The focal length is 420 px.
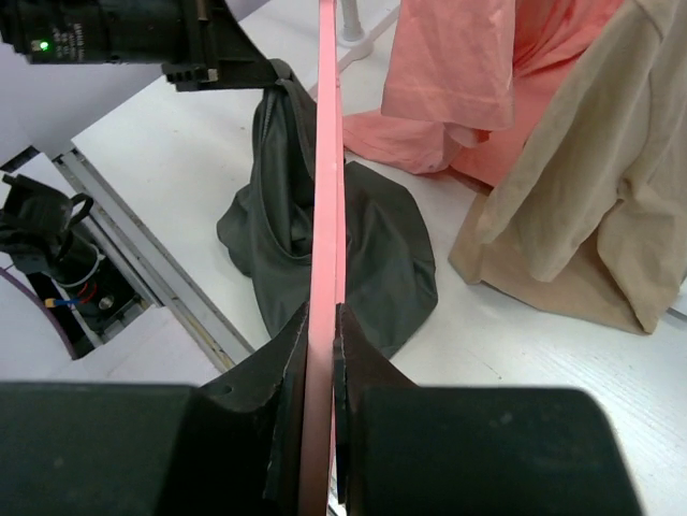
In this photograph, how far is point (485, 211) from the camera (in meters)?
0.36

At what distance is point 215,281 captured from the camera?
1.723 ft

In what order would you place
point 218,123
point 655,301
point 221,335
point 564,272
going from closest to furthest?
point 655,301 → point 564,272 → point 221,335 → point 218,123

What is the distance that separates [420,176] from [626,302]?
0.892 feet

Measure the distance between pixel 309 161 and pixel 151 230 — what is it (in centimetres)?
29.9

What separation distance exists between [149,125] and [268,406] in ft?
2.48

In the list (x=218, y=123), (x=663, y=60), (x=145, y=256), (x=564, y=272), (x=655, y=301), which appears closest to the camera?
(x=663, y=60)

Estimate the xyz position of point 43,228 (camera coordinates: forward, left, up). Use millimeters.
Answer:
(457, 330, 39)

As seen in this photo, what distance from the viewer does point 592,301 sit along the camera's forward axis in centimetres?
42.3

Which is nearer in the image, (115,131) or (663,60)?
(663,60)

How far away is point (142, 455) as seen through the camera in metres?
0.03

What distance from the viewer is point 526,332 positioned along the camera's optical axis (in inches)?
16.75

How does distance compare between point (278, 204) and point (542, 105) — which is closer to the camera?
point (278, 204)

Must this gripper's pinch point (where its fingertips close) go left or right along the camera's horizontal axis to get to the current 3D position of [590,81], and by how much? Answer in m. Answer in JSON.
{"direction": "right", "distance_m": 0.144}

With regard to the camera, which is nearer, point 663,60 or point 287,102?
point 663,60

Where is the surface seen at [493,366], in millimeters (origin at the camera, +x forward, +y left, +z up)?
(416, -148, -101)

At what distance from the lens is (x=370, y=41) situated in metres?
0.68

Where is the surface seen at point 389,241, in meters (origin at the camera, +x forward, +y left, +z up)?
(0.456, -0.049, 0.025)

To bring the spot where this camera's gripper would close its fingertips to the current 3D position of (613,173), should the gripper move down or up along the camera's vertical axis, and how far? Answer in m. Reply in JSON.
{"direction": "up", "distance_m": 0.079}

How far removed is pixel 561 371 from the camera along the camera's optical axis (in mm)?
402

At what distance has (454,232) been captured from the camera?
1.634 feet

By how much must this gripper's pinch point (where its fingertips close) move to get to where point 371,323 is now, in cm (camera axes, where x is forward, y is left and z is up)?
(28.2, -3.5, -4.4)

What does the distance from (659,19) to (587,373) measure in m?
0.31

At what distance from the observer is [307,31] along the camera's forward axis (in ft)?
2.47

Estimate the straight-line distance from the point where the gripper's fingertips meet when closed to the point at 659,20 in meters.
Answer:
0.21

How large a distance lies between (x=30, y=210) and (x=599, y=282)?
2.000 feet

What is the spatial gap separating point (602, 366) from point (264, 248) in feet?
1.15
